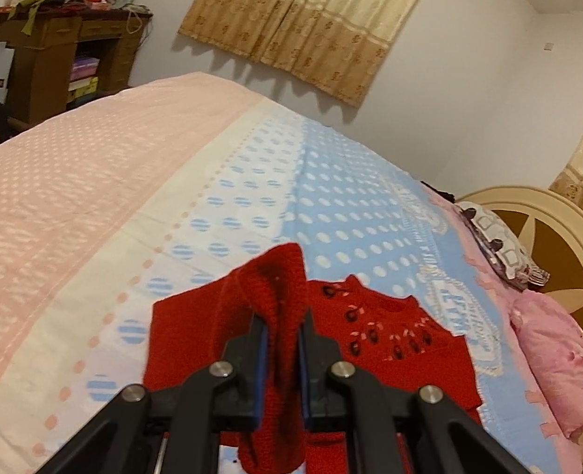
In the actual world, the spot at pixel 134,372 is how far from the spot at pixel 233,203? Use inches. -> Approximately 13.8 in
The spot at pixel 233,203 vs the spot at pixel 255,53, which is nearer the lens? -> The spot at pixel 233,203
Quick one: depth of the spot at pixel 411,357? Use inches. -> Approximately 16.2 in
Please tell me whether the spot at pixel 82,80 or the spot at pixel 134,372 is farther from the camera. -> The spot at pixel 82,80
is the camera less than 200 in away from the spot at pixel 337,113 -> Yes
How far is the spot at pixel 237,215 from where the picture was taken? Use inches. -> Approximately 19.2 in
